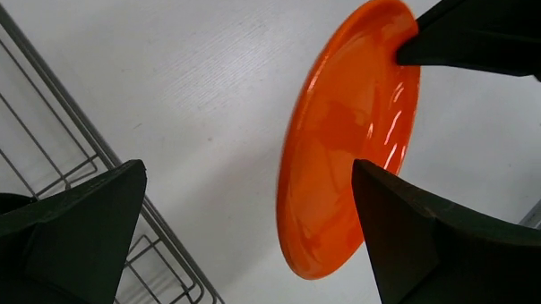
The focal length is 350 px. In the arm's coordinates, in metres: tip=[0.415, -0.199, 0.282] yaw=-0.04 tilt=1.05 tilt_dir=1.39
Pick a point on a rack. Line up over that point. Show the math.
Rack: at (38, 146)
Spot straight below the gripper: (202, 176)
Gap right in the picture ~ -0.170 m
Gap up in the picture ~ 0.031 m
Picture right, in the arm's axes = (cos(yaw), sin(yaw)) = (cos(-0.04), sin(-0.04)) = (0.999, -0.040)
Picture up, in the arm's axes = (-sin(yaw), cos(yaw)) = (0.040, 0.999)
Move = gap right * picture right + gap up * picture up = -0.170 * (0.999, -0.040) + 0.031 * (0.040, 0.999) = (-0.169, 0.038) m
Goal = tip + move = (0.415, -0.199) + (-0.169, 0.038) = (0.246, -0.161) m
Distance to move = sqrt((-0.169)**2 + 0.038**2) = 0.173 m
Lined up before moving (within 0.02 m)? 0.173 >= 0.02, so no
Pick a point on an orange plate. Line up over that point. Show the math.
Orange plate: at (356, 108)
Spot straight below the gripper: (202, 176)
Gap right in the picture ~ 0.070 m
Gap up in the picture ~ 0.035 m
Picture right, in the arm's axes = (cos(yaw), sin(yaw)) = (cos(-0.04), sin(-0.04)) = (0.999, -0.040)
Picture up, in the arm's axes = (-sin(yaw), cos(yaw)) = (0.040, 0.999)
Move = gap right * picture right + gap up * picture up = 0.070 * (0.999, -0.040) + 0.035 * (0.040, 0.999) = (0.071, 0.032) m
Goal = tip + move = (0.415, -0.199) + (0.071, 0.032) = (0.486, -0.167) m
Distance to move = sqrt(0.071**2 + 0.032**2) = 0.078 m
Lined up before moving (within 0.02 m)? 0.078 >= 0.02, so no
